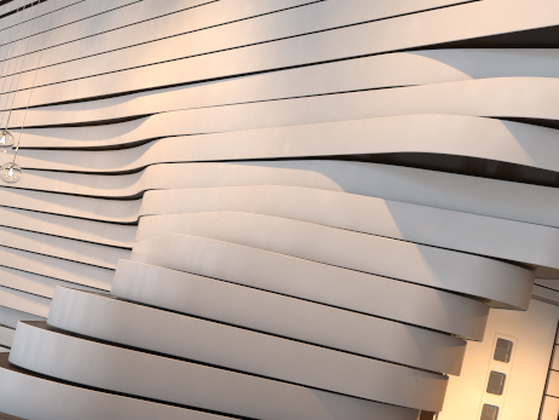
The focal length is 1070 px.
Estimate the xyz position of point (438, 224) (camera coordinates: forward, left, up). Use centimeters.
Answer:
(473, -71, -7)

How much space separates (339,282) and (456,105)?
0.92 meters

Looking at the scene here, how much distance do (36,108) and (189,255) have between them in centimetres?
507

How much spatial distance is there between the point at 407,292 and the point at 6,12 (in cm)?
760

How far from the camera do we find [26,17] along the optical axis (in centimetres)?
1041

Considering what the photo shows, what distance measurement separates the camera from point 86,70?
8.60 m

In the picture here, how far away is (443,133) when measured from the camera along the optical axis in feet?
14.8

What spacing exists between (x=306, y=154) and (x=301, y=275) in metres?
0.88

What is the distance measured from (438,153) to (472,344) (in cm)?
278

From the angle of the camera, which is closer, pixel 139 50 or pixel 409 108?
pixel 409 108

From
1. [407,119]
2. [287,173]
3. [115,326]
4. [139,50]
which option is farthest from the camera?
[139,50]

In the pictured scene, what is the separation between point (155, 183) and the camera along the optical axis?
6982 mm

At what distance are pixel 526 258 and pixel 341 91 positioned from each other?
140 cm

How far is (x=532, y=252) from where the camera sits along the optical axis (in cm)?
453

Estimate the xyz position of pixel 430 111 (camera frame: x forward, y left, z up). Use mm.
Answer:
(4761, -672, 436)

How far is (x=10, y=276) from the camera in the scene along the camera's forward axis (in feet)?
32.0

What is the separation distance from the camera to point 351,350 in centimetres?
463

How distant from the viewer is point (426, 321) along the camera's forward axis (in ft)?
15.2

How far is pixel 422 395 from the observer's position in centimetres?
472

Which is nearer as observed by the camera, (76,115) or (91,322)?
(91,322)

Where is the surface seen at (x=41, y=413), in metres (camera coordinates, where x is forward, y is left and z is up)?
(4.11, 0.92, -0.78)

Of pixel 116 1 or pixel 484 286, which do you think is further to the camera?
pixel 116 1

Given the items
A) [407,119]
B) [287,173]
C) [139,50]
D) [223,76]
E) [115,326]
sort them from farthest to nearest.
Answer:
[139,50], [223,76], [287,173], [407,119], [115,326]
